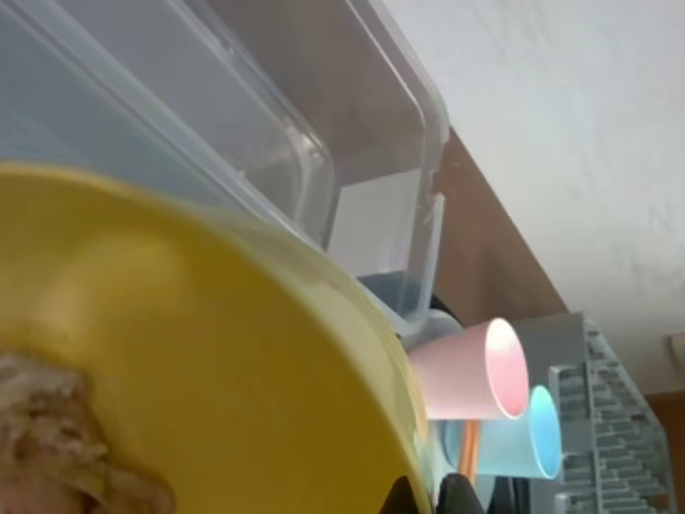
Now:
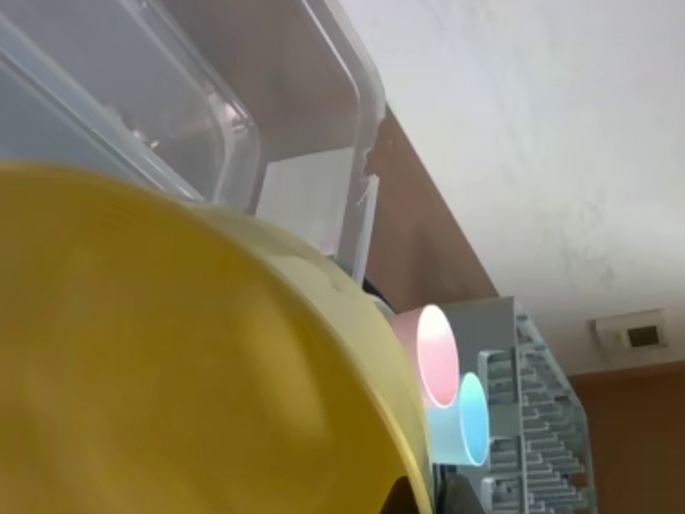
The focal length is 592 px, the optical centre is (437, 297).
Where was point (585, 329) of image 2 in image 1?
[662, 345]
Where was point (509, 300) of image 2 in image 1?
[579, 316]
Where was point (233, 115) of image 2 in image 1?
[309, 144]
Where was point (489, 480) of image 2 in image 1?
[563, 496]
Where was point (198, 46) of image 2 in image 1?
[278, 84]
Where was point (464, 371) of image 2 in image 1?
[533, 384]
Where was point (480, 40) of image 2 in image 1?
[542, 62]
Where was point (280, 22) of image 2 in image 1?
[351, 57]
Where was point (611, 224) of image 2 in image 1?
[684, 237]
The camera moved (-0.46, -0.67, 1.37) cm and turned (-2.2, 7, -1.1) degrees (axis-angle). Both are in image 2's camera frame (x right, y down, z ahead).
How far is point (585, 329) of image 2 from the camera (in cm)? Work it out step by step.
In image 1: (662, 345)
Lens distortion: small
Without the rotation = (662, 345) rotated by (2.2, -7, 1.1) degrees = (581, 324)
Parallax in y = 324 - 329 = -5 px, too small to triangulate
Estimated depth ~ 113.3 cm
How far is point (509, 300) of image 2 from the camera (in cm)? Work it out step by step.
In image 1: (579, 316)
Lens distortion: small
Without the rotation = (579, 316) rotated by (2.2, -7, 1.1) degrees = (504, 295)
Parallax in x = 504 - 509 = -5 px, too small to triangulate
Estimated depth ~ 68.4 cm
